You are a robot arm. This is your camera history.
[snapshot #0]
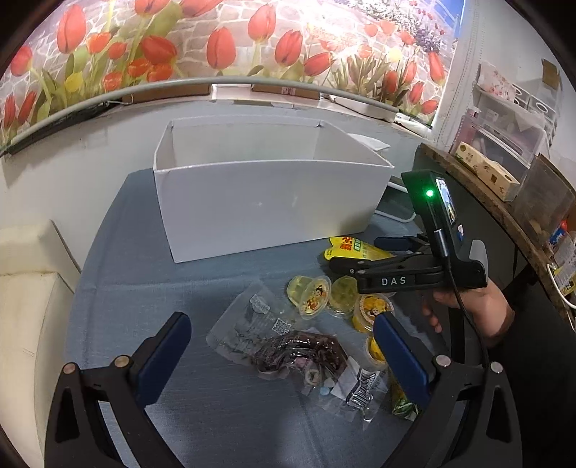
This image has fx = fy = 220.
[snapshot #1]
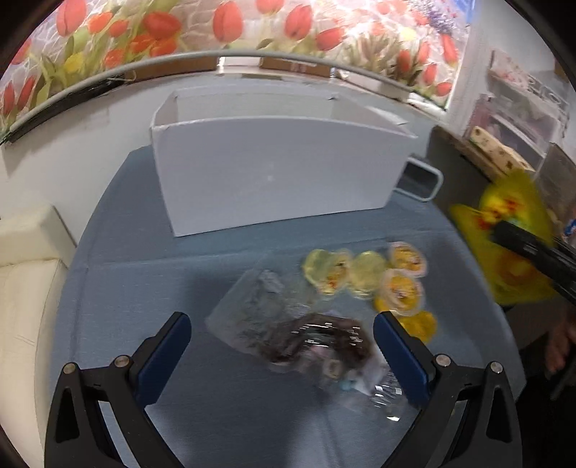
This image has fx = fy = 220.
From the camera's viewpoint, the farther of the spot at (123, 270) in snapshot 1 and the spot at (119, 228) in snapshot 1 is the spot at (119, 228) in snapshot 1.
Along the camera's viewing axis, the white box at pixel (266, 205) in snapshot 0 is 230 mm out.
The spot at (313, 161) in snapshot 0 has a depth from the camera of 208 mm.
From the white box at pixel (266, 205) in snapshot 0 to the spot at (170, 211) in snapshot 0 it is 100 mm.
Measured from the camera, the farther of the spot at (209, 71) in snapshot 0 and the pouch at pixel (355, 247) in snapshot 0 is the spot at (209, 71) in snapshot 0.
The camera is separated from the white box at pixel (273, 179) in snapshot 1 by 202 mm.
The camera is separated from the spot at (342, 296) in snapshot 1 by 196 mm.
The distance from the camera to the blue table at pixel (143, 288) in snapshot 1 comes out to 169 mm.
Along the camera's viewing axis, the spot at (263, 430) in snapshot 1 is 115 mm out.
